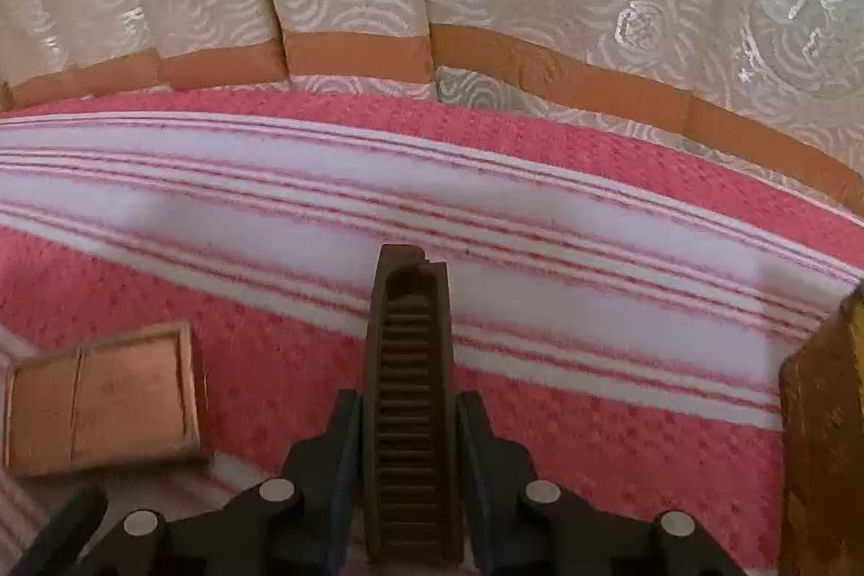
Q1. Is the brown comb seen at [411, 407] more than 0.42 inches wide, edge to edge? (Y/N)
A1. Y

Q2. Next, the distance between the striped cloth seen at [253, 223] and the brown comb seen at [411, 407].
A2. ~4.3 inches

